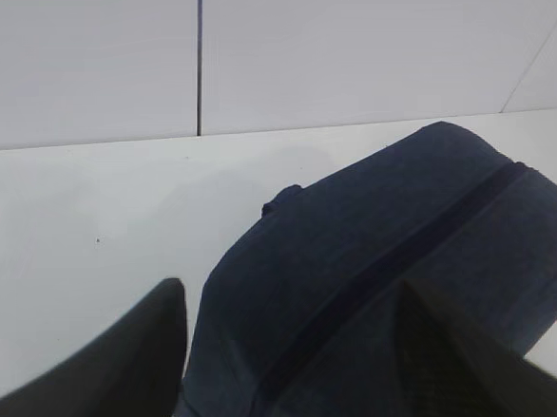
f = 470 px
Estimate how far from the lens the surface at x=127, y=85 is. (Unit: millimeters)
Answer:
430
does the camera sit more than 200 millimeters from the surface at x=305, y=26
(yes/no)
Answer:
yes
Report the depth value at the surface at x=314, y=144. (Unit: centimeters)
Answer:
53.1
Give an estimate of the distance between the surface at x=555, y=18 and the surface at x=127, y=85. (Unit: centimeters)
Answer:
46.3
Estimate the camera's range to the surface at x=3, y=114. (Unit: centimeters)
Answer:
42.2
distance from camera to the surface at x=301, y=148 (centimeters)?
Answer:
52.3
